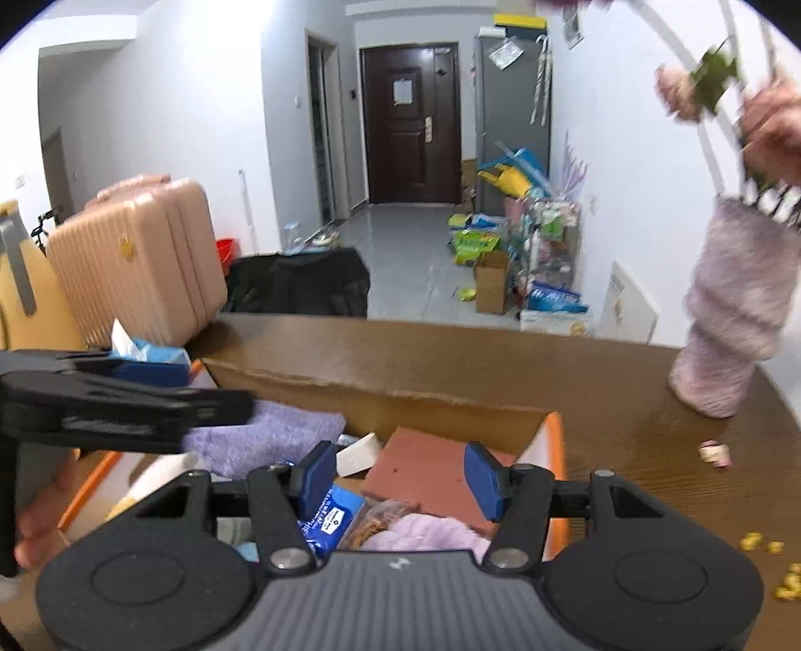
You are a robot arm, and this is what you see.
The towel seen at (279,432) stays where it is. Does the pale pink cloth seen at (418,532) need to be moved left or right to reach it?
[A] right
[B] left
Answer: B
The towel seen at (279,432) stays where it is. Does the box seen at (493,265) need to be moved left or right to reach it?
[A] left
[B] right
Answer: A
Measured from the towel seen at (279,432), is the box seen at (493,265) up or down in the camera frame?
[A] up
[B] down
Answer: A
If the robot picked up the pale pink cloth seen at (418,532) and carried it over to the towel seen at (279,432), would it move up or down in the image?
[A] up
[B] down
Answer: A
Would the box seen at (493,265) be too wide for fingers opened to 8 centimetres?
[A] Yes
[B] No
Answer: A
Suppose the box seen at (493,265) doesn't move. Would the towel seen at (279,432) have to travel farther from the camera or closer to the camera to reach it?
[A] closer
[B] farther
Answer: B
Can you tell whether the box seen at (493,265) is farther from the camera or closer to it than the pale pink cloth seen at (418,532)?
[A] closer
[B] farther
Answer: B
